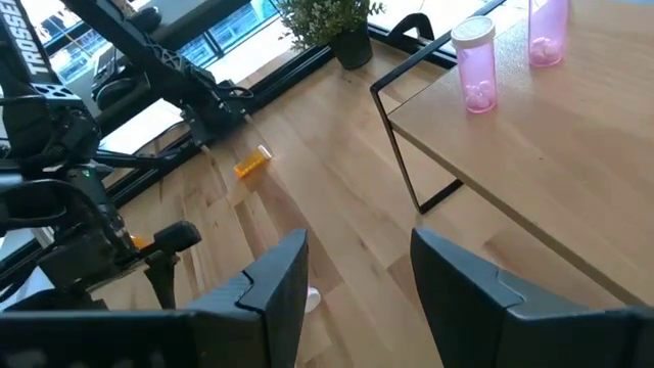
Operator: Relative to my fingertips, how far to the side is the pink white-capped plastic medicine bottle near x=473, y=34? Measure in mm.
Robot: For the pink white-capped plastic medicine bottle near x=473, y=34: 77 mm to the right.
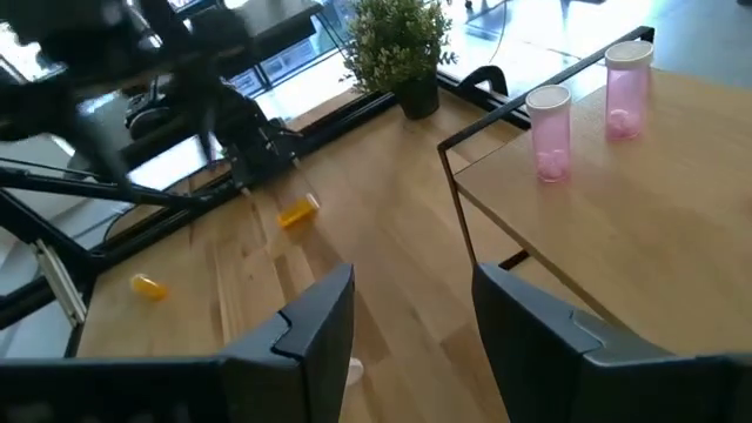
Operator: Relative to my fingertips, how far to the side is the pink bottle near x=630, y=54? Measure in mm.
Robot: For the pink bottle near x=630, y=54: 143 mm to the right.
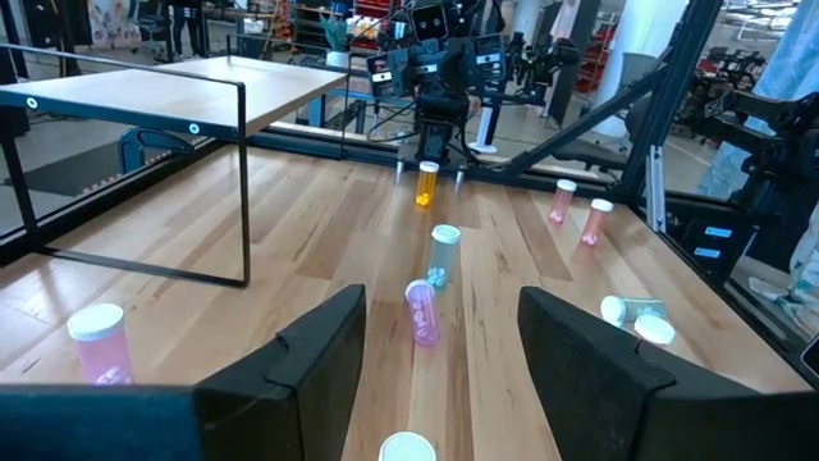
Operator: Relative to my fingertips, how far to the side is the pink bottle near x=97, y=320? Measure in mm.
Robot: For the pink bottle near x=97, y=320: 190 mm to the left.
